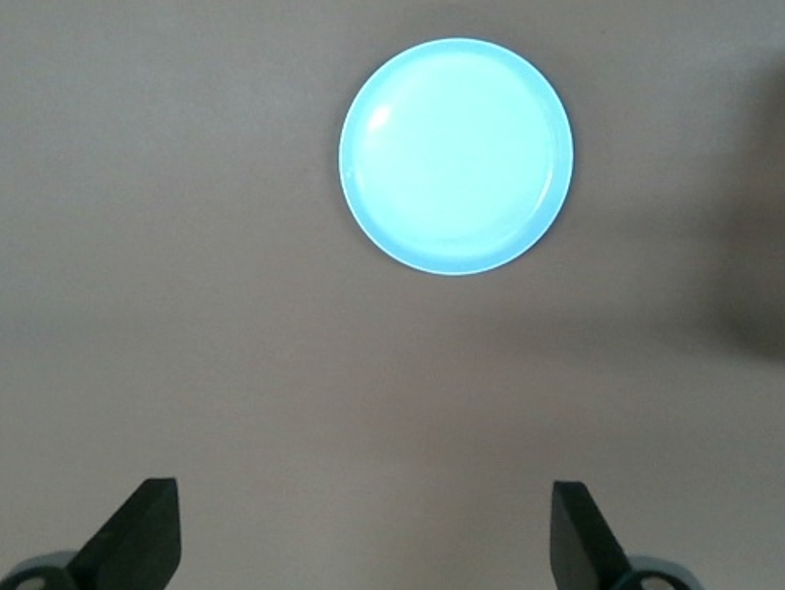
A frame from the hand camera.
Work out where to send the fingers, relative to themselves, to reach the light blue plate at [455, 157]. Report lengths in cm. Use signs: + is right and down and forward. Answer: [5.1, -12.9, 36.2]
